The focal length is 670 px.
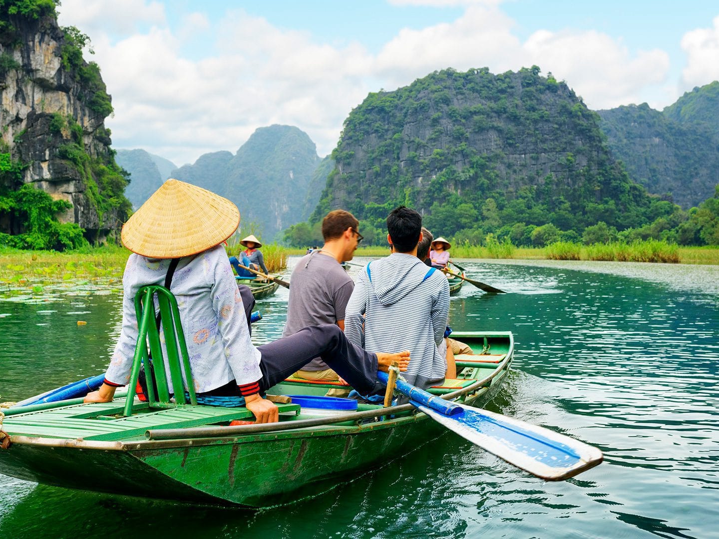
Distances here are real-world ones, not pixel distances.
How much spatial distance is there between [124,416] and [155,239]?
0.77 m

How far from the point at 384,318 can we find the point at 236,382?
1.17m

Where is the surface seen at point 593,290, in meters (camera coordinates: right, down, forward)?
(5.93, 0.52, 17.14)

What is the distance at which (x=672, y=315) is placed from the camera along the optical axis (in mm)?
11590

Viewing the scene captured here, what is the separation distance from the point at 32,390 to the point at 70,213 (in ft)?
109

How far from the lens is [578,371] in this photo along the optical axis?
7.11 m

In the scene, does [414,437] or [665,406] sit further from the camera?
[665,406]

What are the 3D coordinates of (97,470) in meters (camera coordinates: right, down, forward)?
(-1.00, 0.76, 2.54)

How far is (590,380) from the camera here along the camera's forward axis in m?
6.65

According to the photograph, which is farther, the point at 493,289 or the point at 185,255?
the point at 493,289

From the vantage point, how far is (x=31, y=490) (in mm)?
3431

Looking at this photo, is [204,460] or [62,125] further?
[62,125]

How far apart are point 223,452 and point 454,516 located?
50.7 inches

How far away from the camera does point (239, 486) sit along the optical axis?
291cm

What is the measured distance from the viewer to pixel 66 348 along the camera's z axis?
7892 millimetres

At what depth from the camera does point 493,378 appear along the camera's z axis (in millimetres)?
4925

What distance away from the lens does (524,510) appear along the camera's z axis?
344 centimetres

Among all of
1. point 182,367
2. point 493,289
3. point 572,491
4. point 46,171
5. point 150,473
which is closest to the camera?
point 150,473

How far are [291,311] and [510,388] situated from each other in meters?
3.03

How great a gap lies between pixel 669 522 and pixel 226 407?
221 cm

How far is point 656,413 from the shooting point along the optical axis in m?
5.31

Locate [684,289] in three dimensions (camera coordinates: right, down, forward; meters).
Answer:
(7.83, 0.48, 16.36)

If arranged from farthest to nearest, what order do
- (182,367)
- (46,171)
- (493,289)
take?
(46,171) → (493,289) → (182,367)
